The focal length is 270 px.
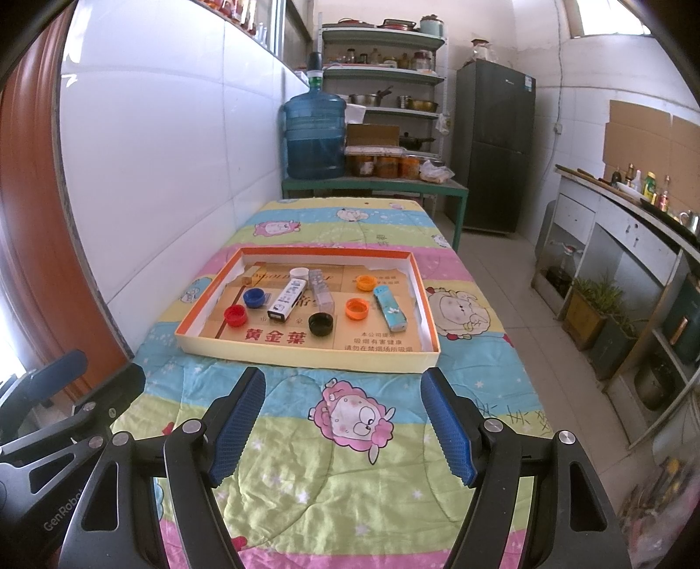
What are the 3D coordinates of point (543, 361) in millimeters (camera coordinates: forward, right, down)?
(918, 861, 268)

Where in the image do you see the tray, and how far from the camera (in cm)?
(306, 350), 26.3 cm

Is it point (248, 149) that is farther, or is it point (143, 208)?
point (248, 149)

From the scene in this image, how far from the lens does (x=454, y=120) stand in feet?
5.667

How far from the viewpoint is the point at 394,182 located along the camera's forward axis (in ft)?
3.418

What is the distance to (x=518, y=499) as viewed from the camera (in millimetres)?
149

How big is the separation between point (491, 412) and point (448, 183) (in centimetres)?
112.4

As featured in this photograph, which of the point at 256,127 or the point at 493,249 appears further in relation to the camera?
the point at 493,249

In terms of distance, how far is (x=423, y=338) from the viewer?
311 mm

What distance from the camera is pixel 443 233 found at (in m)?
1.965

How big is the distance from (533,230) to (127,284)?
254.1 cm

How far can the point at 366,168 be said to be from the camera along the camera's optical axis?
1.073 metres

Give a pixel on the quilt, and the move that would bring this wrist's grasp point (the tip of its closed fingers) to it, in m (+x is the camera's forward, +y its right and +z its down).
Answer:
(350, 460), offset (0.070, 0.004, 0.099)

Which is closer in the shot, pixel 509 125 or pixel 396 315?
pixel 396 315

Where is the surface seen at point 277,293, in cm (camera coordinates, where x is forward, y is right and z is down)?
(38.0, -9.7, -0.8)

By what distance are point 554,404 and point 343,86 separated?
2.605 metres

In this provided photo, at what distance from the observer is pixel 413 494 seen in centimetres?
17.1

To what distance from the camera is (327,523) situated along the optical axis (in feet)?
0.499

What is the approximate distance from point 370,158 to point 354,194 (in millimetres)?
202
